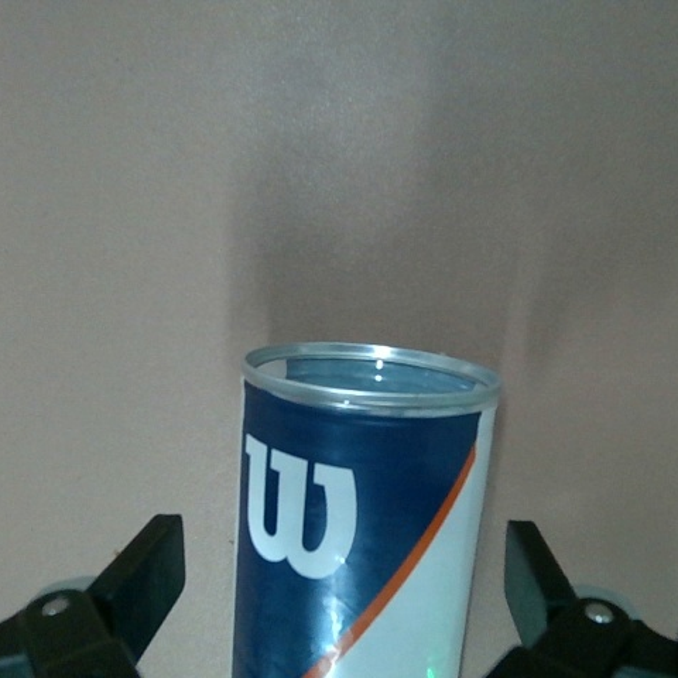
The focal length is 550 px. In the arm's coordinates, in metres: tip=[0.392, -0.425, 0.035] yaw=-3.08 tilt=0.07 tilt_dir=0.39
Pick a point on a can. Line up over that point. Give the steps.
Can: at (360, 509)
Going straight down, the gripper lands at: (345, 551)
Offset right in the picture ≈ 0.009 m
Offset up in the picture ≈ 0.027 m
Picture right, in the arm's axes = (cos(yaw), sin(yaw)) = (cos(-3.08), sin(-3.08)) = (-0.998, -0.062)
Picture up, in the arm's axes = (-sin(yaw), cos(yaw)) = (0.062, -0.998)
Move = offset right · picture right + offset up · picture up = 0.009 · (-0.998, -0.062) + 0.027 · (0.062, -0.998) = (-0.007, -0.028) m
New position = tip + move = (0.392, -0.425) + (-0.007, -0.028) = (0.385, -0.453) m
Length of the move = √((-0.007)² + (-0.028)²) = 0.029 m
Lined up before the move (within 0.02 m)? 0.029 ≥ 0.02, so no
